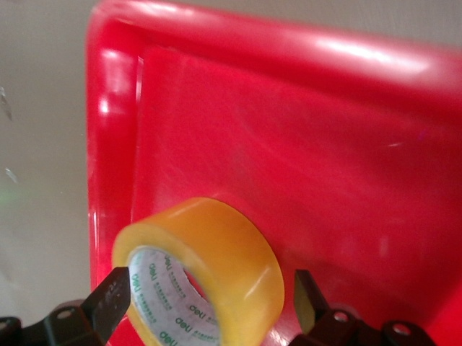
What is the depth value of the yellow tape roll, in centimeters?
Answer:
Around 14.3 cm.
